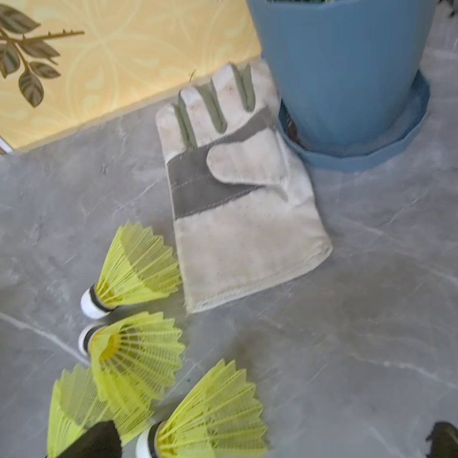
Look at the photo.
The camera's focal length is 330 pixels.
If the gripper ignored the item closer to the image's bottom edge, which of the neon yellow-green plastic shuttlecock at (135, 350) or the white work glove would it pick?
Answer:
the white work glove
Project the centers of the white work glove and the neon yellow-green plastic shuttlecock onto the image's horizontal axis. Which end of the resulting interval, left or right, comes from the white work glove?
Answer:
right
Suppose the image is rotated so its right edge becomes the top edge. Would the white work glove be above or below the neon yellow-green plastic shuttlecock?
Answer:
above
